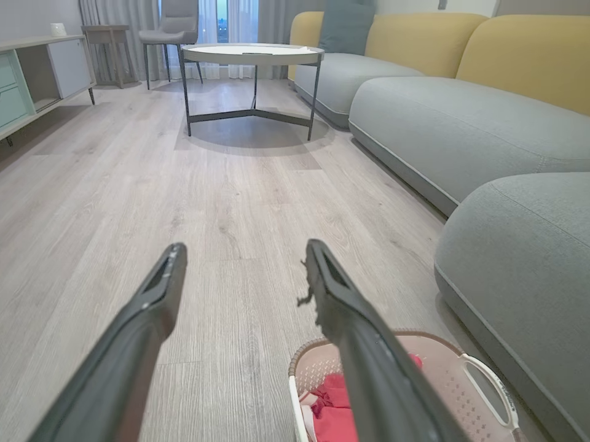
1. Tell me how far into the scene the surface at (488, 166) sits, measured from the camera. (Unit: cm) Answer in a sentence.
The camera sees the surface at (488, 166) at a depth of 91.2 centimeters.
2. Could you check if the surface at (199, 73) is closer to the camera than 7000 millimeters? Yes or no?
yes
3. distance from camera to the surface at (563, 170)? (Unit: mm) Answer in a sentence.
The range from the camera to the surface at (563, 170) is 792 millimeters.
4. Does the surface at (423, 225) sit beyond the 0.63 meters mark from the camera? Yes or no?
yes
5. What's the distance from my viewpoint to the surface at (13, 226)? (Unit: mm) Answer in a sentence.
The surface at (13, 226) appears at a camera distance of 897 millimeters.
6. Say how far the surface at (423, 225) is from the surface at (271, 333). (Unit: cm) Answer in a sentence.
The actual distance between the surface at (423, 225) and the surface at (271, 333) is close to 68.9 centimeters.
